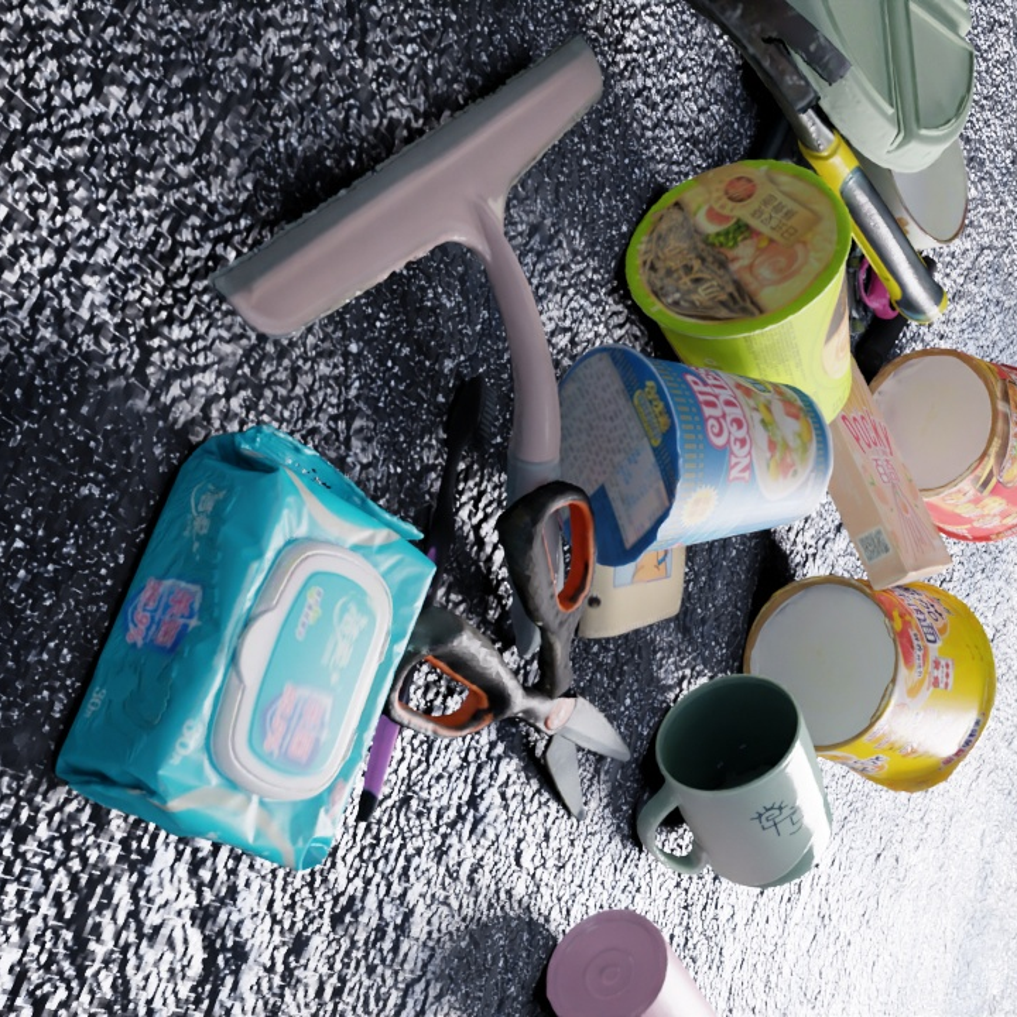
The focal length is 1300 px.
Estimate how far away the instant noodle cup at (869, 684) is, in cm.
81.7
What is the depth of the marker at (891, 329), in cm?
95.0
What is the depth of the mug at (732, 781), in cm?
74.0
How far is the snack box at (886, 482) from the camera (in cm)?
80.8
